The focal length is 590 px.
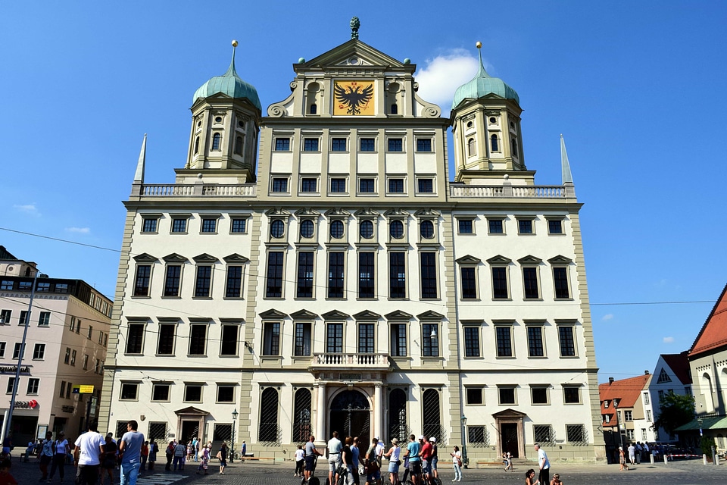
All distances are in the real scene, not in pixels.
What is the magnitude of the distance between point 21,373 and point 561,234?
46312 mm

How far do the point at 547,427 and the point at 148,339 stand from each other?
88.0ft

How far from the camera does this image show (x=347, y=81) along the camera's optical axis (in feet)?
152

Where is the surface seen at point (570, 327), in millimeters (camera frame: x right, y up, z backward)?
(14039, -5775, -39906)

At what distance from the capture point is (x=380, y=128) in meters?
44.6

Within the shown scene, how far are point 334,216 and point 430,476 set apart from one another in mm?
23770

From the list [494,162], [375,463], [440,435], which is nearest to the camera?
[375,463]

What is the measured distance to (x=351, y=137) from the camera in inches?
1742

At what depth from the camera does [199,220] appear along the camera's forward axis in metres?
42.1

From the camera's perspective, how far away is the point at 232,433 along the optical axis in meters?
37.2

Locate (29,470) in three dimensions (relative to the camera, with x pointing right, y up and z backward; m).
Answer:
(-15.87, -10.82, -28.00)

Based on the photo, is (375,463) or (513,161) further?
(513,161)

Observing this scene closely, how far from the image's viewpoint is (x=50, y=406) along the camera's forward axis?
1991 inches

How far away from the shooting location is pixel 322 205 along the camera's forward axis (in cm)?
4209

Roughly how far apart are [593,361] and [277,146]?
26970mm

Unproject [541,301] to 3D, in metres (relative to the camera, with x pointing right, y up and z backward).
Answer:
(12.21, -4.02, -40.31)

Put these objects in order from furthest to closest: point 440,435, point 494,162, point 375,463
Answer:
point 494,162, point 440,435, point 375,463

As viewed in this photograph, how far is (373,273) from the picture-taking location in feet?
133

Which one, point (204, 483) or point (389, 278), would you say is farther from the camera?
point (389, 278)

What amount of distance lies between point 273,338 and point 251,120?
2201 cm

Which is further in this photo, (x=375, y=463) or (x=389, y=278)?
(x=389, y=278)

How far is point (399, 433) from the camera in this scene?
37.6 metres

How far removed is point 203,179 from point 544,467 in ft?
118
